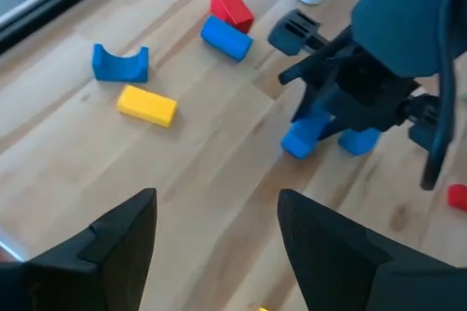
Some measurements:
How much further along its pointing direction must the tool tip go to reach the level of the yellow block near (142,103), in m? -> Approximately 0.239 meters.
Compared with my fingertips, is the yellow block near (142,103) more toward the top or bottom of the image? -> The yellow block near (142,103) is nearer the top of the image than the fingertips.
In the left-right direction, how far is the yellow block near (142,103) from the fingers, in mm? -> 70 millimeters to the left or so.
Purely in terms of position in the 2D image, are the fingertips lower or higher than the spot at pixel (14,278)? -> In the 2D image, the fingertips appear higher than the spot at pixel (14,278).
